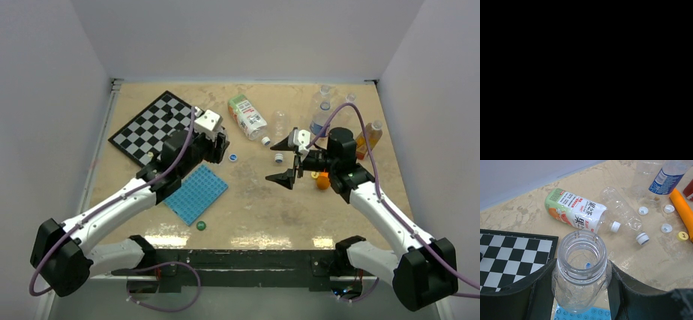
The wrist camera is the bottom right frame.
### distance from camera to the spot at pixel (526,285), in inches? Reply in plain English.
It's about 3.1 inches away.

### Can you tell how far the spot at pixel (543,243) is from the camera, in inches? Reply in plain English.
Looks like 14.5 inches.

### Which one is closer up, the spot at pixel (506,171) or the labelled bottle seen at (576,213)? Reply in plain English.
That would be the labelled bottle seen at (576,213).

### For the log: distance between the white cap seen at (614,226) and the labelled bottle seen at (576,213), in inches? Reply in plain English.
Straight line: 4.4 inches.

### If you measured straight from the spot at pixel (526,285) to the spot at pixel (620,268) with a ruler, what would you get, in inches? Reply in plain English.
It's about 12.2 inches.

